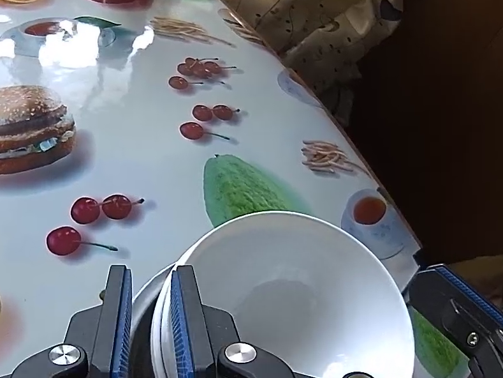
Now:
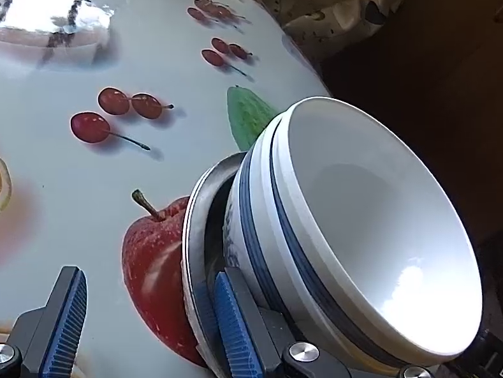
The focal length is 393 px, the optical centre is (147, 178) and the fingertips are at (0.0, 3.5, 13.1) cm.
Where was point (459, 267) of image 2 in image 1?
[397, 336]
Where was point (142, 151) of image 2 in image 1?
[110, 253]
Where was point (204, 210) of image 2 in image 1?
[140, 316]
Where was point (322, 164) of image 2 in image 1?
[253, 283]
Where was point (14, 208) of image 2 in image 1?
[4, 320]
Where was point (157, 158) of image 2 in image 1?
[124, 257]
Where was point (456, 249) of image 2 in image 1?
[393, 323]
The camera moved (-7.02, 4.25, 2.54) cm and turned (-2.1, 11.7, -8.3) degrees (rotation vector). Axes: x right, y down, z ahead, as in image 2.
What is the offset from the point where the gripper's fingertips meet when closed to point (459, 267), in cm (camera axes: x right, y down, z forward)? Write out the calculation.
Same point in image 1: (397, 336)
Lens distortion: too large to triangulate
Depth by eye: about 12.5 cm
Right of the camera: about 13.4 cm
Down from the camera: about 3.8 cm
Offset = (right, down, depth) - fingertips = (13.4, 3.8, 12.5) - (0.0, 3.5, 13.1) = (13.4, 0.3, -0.6) cm
Is that point where the fingertips would close? no
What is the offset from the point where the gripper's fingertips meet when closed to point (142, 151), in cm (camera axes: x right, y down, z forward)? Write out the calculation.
Same point in image 1: (110, 253)
Lens distortion: small
Without the rotation = (110, 253) rotated by (2.1, -11.7, 8.3) degrees = (17, 229)
Disparity in x = 17 - 142 = -125 px
Pixels from centre = 17 - 147 = -130 px
Depth = (focal length * move right - pixels from centre * move ahead) / disparity = (393 * (-7.02) - (-130) * 2.54) / (-125) = (-2758.86 - (-330.2)) / (-125) = -2428.66 / (-125) = 19.4 cm
Right of the camera = (x - centre x) * depth / focal length = (142 - 147) * 19.4 / 393 = -0.2 cm
Down from the camera = (y - centre y) * depth / focal length = (151 - 178) * 19.4 / 393 = -1.3 cm
Offset = (right, down, depth) - fingertips = (-0.2, -1.3, 19.4) - (0.0, 3.5, 13.1) = (-0.2, -4.8, 6.3) cm
Is that point where the fingertips would close? no
